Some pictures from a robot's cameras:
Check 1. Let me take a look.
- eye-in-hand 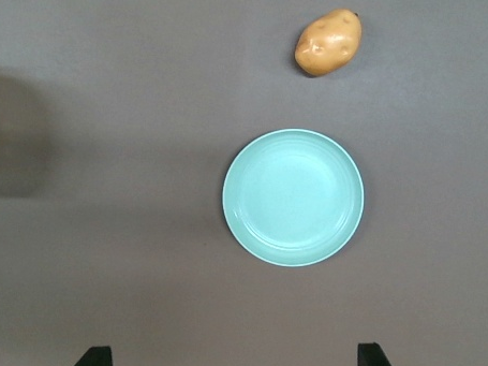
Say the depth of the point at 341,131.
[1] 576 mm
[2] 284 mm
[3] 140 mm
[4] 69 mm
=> 1
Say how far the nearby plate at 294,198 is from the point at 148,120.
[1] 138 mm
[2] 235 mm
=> 2
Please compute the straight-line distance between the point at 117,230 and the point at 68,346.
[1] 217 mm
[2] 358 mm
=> 1
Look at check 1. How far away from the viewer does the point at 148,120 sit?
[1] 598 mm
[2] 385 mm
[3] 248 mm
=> 1
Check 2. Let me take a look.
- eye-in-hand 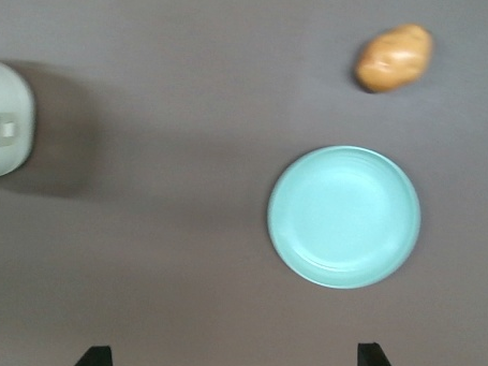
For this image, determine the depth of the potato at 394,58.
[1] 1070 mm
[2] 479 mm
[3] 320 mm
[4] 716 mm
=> 2
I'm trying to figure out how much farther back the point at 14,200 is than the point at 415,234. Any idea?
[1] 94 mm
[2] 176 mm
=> 1
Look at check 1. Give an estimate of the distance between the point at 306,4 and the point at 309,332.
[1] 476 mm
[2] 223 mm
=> 1
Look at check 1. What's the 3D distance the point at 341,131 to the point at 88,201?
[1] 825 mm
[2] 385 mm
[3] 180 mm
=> 2
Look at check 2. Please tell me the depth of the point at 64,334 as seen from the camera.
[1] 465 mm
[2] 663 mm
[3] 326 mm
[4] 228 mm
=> 2
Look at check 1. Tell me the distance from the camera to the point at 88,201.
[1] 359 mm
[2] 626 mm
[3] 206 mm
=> 2
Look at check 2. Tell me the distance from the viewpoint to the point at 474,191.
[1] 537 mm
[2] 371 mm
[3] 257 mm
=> 1
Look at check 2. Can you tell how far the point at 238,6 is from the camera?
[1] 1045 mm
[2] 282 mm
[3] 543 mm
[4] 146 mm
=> 3
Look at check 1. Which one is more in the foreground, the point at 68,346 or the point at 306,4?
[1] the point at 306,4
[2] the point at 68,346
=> 1
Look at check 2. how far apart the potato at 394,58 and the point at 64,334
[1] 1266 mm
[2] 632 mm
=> 2
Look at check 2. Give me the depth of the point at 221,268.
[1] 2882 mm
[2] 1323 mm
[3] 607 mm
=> 3
